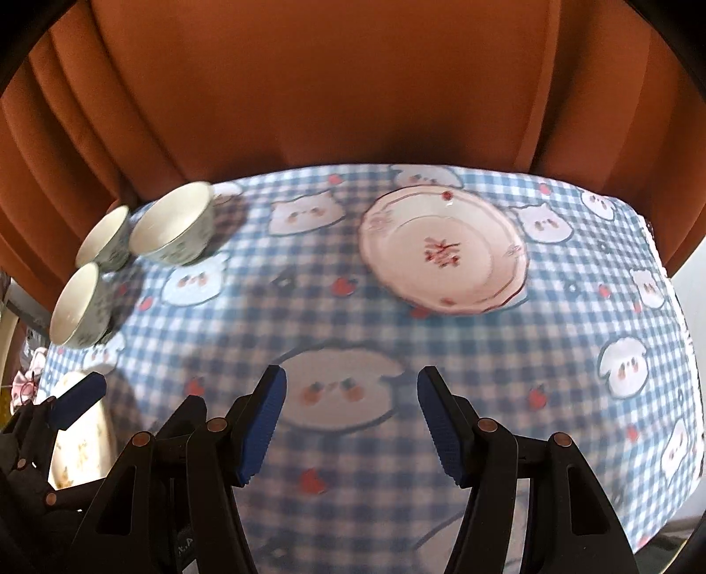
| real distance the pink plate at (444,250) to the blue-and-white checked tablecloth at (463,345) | 11 cm |
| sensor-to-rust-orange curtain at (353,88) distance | 27 cm |
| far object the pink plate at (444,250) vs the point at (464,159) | The point at (464,159) |
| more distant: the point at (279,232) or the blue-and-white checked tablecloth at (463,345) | The point at (279,232) |
